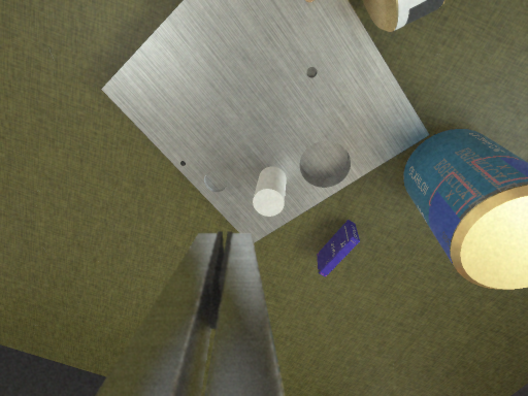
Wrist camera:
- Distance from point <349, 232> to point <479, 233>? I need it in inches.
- about 4.8 inches
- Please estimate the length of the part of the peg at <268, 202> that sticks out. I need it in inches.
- about 1.6 inches
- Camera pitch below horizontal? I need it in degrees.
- about 61°
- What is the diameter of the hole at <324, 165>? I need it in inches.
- about 1.6 inches
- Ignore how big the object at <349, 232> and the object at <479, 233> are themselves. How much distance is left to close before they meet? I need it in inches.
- about 2.2 inches
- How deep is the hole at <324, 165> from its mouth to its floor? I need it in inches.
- about 0.7 inches
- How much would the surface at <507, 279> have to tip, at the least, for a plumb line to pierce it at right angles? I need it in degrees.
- about 0°
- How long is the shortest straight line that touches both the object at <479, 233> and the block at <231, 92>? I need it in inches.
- about 0.4 inches
